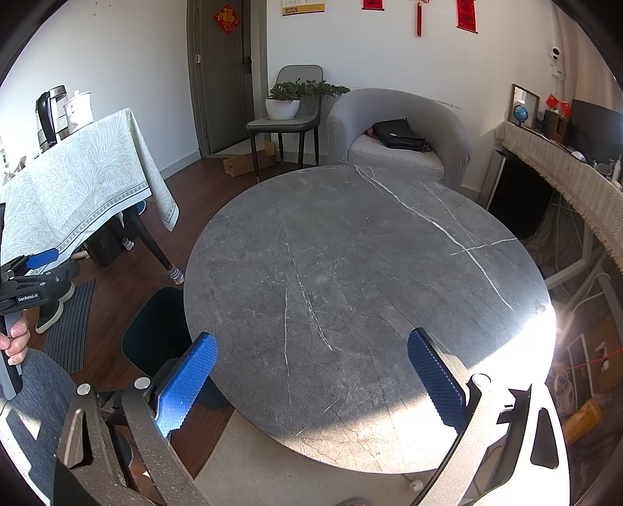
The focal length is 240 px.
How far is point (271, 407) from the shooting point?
0.143m

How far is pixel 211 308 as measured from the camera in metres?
0.204

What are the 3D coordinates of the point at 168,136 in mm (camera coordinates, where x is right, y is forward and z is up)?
(-1303, 1673, 1154)

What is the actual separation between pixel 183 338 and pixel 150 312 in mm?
171

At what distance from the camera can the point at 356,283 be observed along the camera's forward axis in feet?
0.745

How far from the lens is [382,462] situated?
11.0 centimetres

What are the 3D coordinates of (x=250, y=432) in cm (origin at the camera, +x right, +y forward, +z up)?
(-16.6, 51.5, -46.2)

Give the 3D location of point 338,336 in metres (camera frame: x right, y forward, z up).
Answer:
(0.022, 0.186, -0.059)

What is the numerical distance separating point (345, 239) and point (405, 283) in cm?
8.9

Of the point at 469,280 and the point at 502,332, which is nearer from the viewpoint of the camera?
the point at 502,332

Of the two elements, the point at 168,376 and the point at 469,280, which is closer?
the point at 168,376

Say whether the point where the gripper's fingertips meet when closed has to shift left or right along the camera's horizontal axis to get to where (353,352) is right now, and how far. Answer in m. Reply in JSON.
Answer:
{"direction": "right", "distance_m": 0.032}

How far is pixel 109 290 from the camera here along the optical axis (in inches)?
33.74

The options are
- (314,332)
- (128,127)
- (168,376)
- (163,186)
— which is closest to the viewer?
(168,376)

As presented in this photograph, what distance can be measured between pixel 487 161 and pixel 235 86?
2.573 metres

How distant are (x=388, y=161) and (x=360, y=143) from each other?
21.1cm

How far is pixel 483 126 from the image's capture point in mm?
1101

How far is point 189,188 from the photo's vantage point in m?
1.594

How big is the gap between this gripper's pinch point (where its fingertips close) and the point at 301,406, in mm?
65

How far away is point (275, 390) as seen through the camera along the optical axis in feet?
0.501

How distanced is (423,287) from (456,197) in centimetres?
26.8

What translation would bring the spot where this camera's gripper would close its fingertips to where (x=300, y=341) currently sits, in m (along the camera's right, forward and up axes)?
(-0.009, 0.054, -0.026)

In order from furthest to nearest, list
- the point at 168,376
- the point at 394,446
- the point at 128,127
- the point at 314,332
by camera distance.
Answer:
the point at 128,127 > the point at 314,332 > the point at 394,446 > the point at 168,376

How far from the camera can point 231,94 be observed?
6.772ft

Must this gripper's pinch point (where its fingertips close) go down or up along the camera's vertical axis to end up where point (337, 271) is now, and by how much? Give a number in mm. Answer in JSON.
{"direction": "up", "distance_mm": 28}

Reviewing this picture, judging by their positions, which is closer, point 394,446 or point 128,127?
point 394,446

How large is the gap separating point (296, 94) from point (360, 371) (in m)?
1.408
